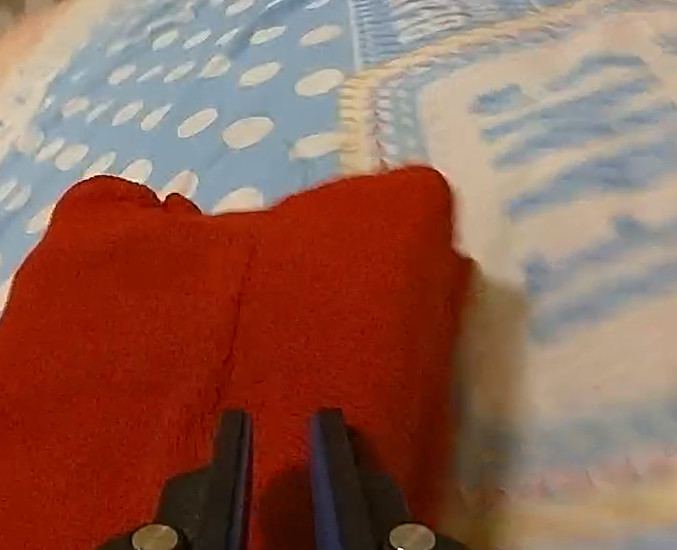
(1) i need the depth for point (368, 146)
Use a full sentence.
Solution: From the viewpoint of this photo, point (368, 146) is 29.2 centimeters away.
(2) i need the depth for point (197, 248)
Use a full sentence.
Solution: From the viewpoint of this photo, point (197, 248) is 21.6 centimeters away.
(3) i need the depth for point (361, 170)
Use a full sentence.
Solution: From the viewpoint of this photo, point (361, 170) is 28.0 centimeters away.
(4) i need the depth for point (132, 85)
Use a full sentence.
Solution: From the viewpoint of this photo, point (132, 85) is 49.5 centimeters away.
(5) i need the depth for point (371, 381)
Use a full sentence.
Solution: From the viewpoint of this photo, point (371, 381) is 14.4 centimeters away.
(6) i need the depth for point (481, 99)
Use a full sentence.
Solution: From the viewpoint of this photo, point (481, 99) is 28.5 centimeters away.
